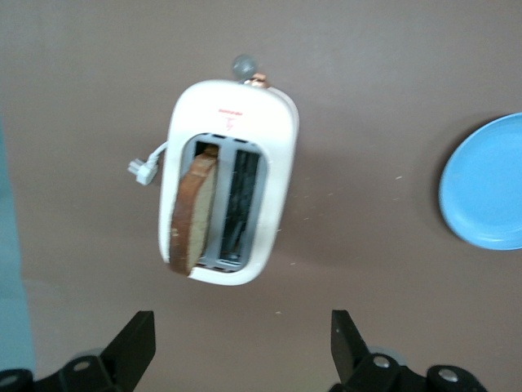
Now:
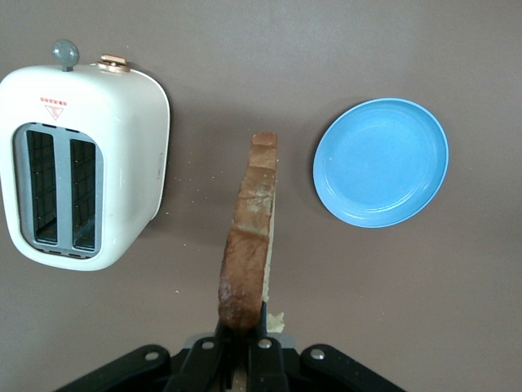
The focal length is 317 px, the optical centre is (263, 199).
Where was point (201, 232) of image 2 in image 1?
[311, 251]
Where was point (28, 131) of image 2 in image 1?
[197, 142]
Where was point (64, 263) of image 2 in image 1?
[209, 276]
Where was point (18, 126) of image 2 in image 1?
[191, 136]
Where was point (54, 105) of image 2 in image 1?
[229, 116]
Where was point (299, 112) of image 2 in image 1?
[427, 128]
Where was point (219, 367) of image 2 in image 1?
on the gripper
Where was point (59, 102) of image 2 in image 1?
[235, 113]
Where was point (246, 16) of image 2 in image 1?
[381, 34]
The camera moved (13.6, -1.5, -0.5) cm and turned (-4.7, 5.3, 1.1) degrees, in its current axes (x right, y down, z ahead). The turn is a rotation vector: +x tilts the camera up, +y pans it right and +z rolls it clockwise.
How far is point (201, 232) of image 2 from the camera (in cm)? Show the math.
Same point in image 1: (311, 251)
Lens distortion: small
With the camera's turn undone = (311, 251) rotated by (4.7, -5.3, -1.1) degrees = (282, 224)
Disparity in x = 282 - 201 = 81 px
Pixels from centre = 282 - 263 = 19 px
Depth = (focal length · move right - pixels from centre · move ahead) / disparity = (317 · 13.6 - 19 · (-0.5)) / 81 = (4311.2 - (-9.5)) / 81 = 4320.7 / 81 = 53.3 cm
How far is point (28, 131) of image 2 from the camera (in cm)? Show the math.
Same point in image 1: (197, 142)
Lens distortion: small
With the camera's turn undone = (197, 142) rotated by (4.7, -5.3, -1.1) degrees = (163, 115)
Disparity in x = 163 - 28 = 135 px
Pixels from centre = 163 - 263 = -100 px
Depth = (focal length · move right - pixels from centre · move ahead) / disparity = (317 · 13.6 - (-100) · (-0.5)) / 135 = (4311.2 - 50) / 135 = 4261.2 / 135 = 31.6 cm
